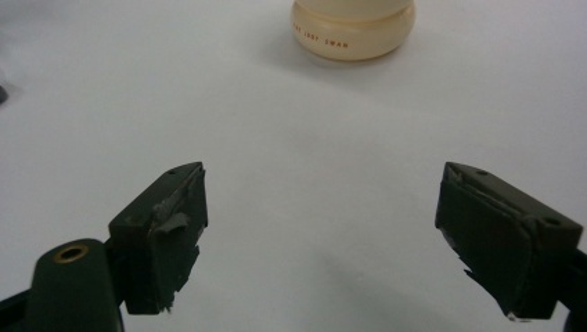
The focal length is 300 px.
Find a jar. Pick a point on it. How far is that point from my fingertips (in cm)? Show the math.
Where the fingertips would meet: at (316, 183), depth ≈ 11.2 cm
Jar: at (353, 31), depth ≈ 21.9 cm
Ahead = object depth - fingertip depth = 21.9 - 11.2 = 10.7 cm
Right of the fingertips ≈ 3.6 cm
Down from the fingertips ≈ -10.5 cm
Straight-line distance = sqrt(ahead^2 + right^2 + down^2) = sqrt(10.7^2 + 3.6^2 + (-10.5)^2) = 15.4 cm
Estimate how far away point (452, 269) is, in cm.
14.3
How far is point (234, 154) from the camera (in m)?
0.196
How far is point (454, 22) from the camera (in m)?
0.265
